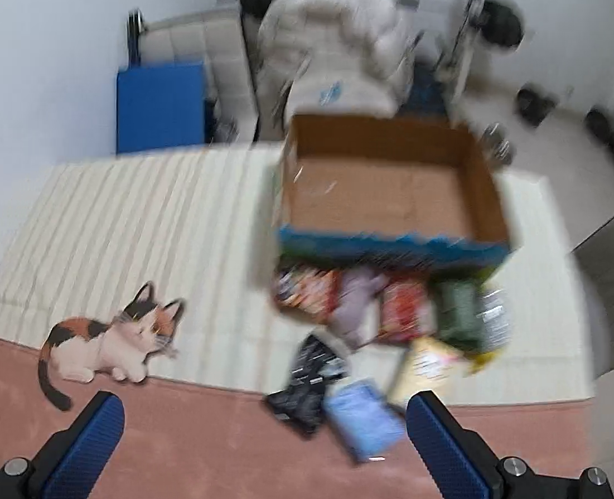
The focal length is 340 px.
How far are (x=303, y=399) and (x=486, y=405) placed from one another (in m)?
0.234

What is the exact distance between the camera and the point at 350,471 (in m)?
0.320

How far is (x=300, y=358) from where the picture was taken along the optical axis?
38.7cm

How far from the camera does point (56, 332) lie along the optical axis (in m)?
0.404

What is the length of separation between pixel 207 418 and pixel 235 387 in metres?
0.051

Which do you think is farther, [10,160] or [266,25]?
[266,25]

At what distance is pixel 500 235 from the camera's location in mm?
421

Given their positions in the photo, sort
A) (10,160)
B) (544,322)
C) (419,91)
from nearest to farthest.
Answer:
(544,322)
(10,160)
(419,91)

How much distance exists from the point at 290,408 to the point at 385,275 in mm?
194

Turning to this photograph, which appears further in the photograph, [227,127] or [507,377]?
[227,127]

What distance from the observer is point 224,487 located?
0.309 meters

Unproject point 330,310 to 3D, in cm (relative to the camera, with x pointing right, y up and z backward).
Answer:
(2.8, -7.2, -40.4)

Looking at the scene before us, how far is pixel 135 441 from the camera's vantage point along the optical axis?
1.085ft

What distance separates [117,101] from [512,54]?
7.126 ft

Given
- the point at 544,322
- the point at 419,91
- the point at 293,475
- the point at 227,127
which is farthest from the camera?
the point at 419,91

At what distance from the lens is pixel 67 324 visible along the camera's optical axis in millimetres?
412

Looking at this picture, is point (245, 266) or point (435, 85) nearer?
point (245, 266)

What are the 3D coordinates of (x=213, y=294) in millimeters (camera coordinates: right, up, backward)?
(-123, -58, -441)

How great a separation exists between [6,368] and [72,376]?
0.154 m

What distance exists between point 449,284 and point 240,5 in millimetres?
1528

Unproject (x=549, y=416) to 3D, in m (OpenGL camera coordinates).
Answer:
(0.340, -0.208, -0.339)

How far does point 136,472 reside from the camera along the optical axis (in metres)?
0.309

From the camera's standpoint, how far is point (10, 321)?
1.342ft
